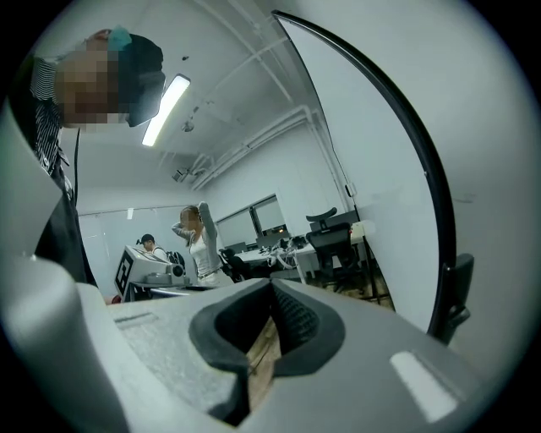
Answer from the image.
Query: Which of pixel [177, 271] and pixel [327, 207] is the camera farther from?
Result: Pixel [327, 207] is further.
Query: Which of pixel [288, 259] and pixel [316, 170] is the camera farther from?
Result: Pixel [316, 170] is further.
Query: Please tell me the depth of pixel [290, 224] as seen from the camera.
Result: 2.52 m or so.
